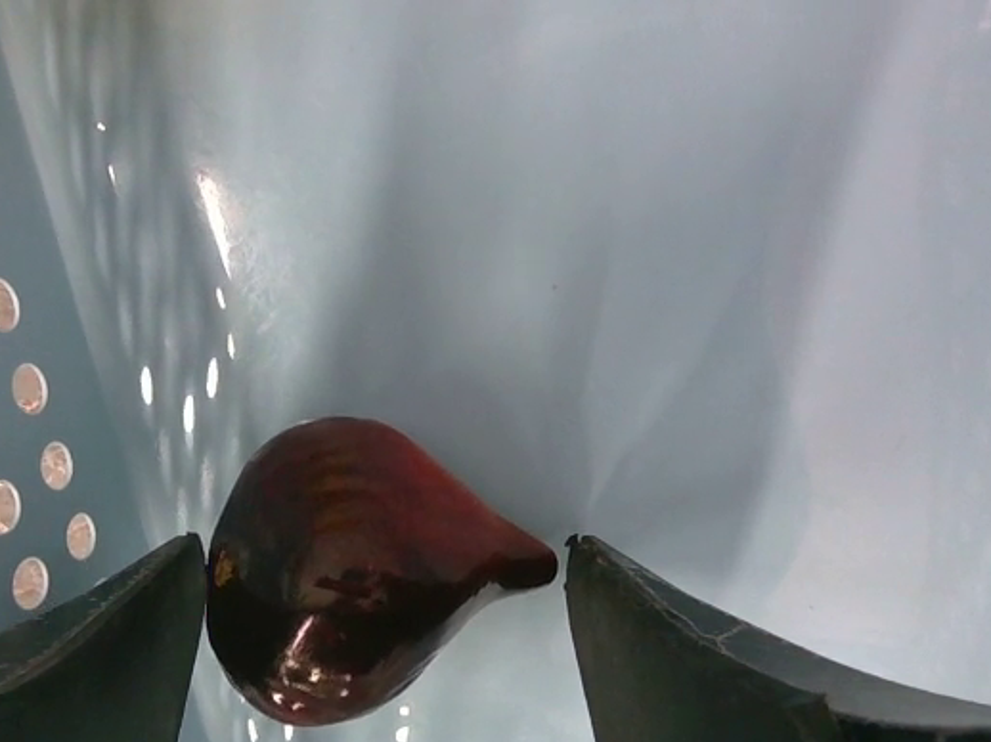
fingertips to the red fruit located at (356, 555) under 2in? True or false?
True.
